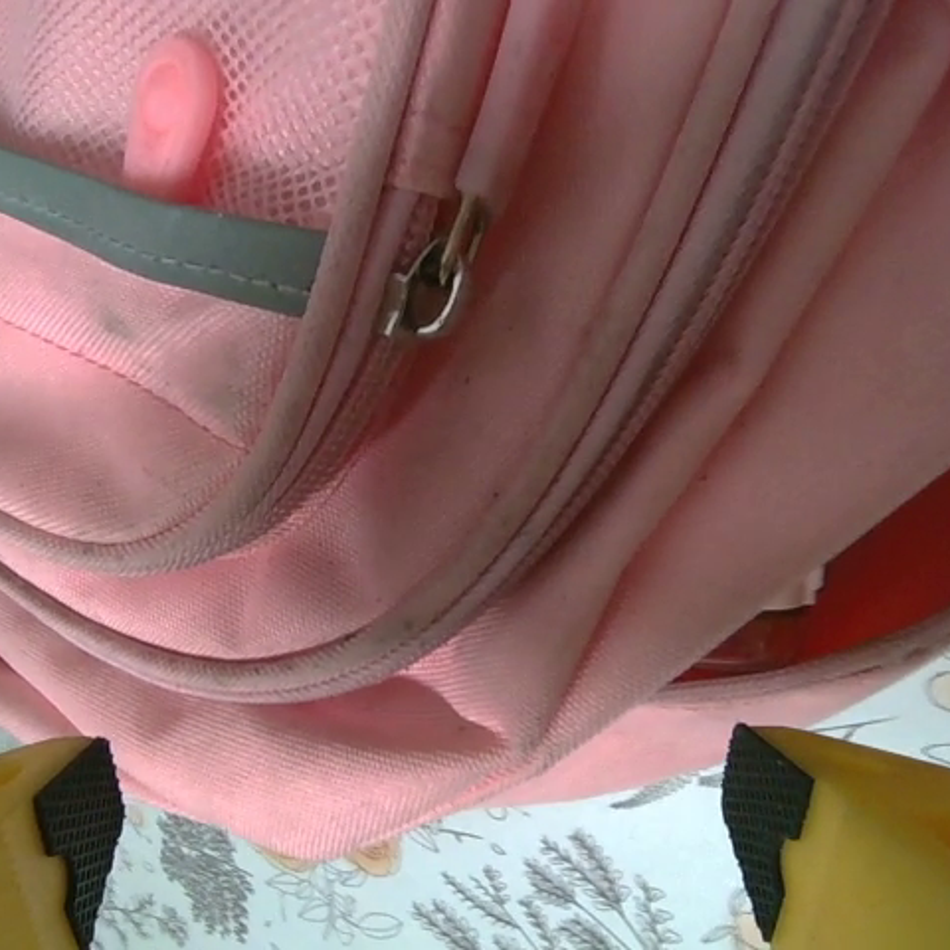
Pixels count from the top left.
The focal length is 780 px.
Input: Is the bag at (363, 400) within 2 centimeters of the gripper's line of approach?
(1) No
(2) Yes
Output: 1
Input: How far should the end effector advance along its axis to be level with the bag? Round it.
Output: 2 centimeters
